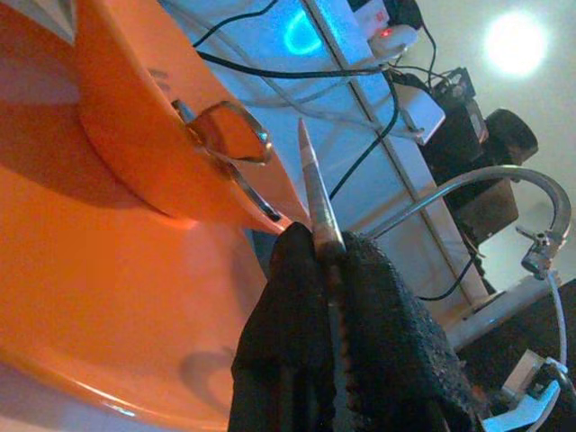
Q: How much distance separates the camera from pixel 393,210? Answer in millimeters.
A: 642
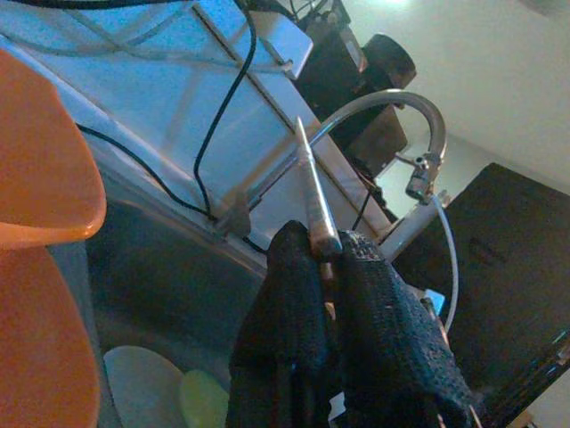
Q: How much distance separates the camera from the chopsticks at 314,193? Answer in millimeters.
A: 110
